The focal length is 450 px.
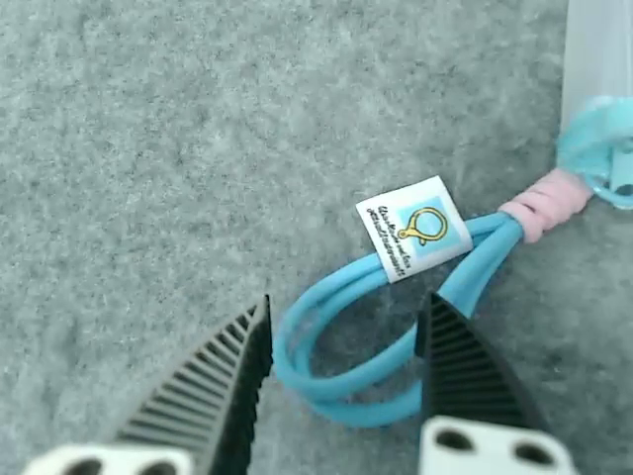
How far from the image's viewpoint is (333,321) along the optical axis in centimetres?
15.1

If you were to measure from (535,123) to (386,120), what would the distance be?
5.1 cm

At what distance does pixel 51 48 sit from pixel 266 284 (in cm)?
15.1

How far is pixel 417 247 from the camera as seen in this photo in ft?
0.48

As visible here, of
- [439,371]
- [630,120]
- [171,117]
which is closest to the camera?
[439,371]

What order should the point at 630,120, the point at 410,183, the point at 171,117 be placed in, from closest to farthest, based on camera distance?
the point at 630,120 → the point at 410,183 → the point at 171,117

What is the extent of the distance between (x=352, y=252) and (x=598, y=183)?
0.08 metres

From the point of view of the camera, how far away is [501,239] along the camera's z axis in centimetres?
14.1

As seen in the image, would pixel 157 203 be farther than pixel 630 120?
Yes

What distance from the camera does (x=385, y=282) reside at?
0.15 meters

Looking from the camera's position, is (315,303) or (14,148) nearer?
(315,303)

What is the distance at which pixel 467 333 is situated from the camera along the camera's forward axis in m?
0.11

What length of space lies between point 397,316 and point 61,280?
4.99 inches

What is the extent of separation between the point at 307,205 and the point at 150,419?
9.5 centimetres

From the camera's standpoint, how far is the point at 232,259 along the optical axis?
16.3cm

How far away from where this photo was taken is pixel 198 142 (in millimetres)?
177

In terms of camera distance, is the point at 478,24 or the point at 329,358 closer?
the point at 329,358

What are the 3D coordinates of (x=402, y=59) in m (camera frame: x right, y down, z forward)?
(0.033, -0.068, 0.171)

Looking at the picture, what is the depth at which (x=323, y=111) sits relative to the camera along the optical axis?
0.17 m

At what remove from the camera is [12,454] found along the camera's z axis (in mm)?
157

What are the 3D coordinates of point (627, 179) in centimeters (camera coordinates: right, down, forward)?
(9.4, -1.7, 13.5)

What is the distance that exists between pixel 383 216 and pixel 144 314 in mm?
93

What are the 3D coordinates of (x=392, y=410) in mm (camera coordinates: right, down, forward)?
(23, 52, 136)
